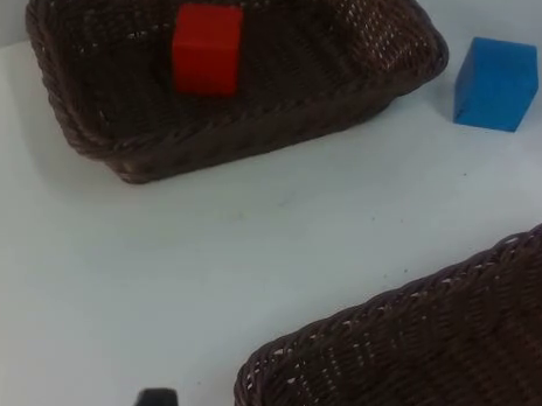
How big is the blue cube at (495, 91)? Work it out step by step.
True size ~ 6.6 cm
Opposite edges: (490, 127), (503, 42)
Size in the image = sqrt((503 - 490)**2 + (127 - 42)**2) = 86 px
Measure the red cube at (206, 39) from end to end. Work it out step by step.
True size ~ 6.8 cm
Opposite edges: (202, 95), (209, 5)
Size in the image = sqrt((209 - 202)**2 + (95 - 5)**2) = 90 px
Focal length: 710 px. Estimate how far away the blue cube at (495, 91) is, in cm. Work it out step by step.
Distance from the camera = focal length * true size / size in the image = 710 * 6.6 / 86 = 54.5 cm
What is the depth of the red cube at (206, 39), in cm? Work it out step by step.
Distance from the camera = focal length * true size / size in the image = 710 * 6.8 / 90 = 53.6 cm
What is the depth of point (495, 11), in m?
0.668
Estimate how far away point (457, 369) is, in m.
0.456
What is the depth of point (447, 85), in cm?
61.3
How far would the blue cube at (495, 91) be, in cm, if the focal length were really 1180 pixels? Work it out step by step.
Distance from the camera = focal length * true size / size in the image = 1180 * 6.6 / 86 = 90.6 cm
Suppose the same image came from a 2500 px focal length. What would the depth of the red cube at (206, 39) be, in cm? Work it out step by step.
Distance from the camera = focal length * true size / size in the image = 2500 * 6.8 / 90 = 188.9 cm
